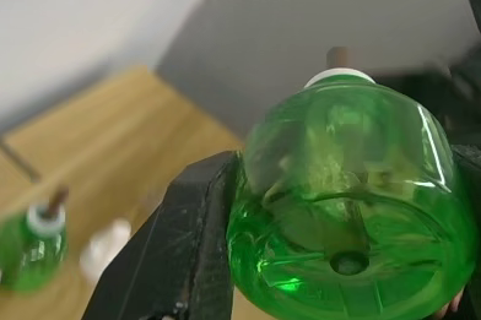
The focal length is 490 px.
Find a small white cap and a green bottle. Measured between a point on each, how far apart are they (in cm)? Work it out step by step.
Small white cap: at (109, 240), depth ≈ 31.8 cm
Green bottle: at (351, 228), depth ≈ 8.0 cm
Gap across the image ≈ 14.7 cm
Depth gap = 31.8 − 8.0 = 23.8 cm
Distance = √(gap across the image² + depth gap²) = √(14.7² + 23.8²) = 28.0 cm
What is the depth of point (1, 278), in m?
0.28
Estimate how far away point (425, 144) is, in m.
0.09
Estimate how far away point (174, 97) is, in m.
0.54
